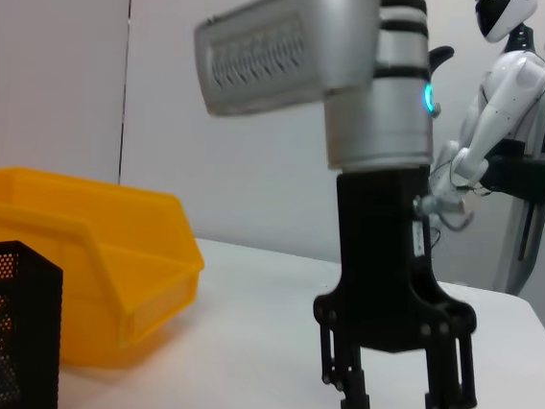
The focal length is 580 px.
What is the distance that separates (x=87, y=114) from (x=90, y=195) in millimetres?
254

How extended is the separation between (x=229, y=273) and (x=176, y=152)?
0.757 ft

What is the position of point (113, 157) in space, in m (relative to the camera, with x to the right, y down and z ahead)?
(-0.233, -0.068, 0.856)

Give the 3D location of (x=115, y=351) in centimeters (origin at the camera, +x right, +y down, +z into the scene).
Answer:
(-11.6, 10.9, 42.9)

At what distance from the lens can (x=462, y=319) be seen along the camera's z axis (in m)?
0.285

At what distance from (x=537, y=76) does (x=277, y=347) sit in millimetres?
1525

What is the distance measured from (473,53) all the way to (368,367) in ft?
6.706

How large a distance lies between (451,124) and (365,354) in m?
1.989

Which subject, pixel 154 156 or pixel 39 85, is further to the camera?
pixel 154 156

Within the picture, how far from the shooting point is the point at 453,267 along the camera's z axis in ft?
7.904

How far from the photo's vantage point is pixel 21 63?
0.630 metres

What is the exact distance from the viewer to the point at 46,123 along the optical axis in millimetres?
688

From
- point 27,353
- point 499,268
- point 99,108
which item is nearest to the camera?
point 27,353

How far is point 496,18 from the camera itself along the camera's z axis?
187.3 cm

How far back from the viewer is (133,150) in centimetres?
86.5

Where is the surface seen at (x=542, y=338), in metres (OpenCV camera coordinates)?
(0.285, 0.142, 0.628)

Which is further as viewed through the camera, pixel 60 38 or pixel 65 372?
pixel 60 38

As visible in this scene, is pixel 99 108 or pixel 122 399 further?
pixel 99 108

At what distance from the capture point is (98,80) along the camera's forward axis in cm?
78.3

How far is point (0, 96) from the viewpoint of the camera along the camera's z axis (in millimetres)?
608

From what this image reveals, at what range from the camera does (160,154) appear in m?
0.859

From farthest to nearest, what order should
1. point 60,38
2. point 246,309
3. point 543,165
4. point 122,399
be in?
point 543,165 → point 60,38 → point 246,309 → point 122,399

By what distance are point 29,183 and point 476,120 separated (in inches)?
69.64
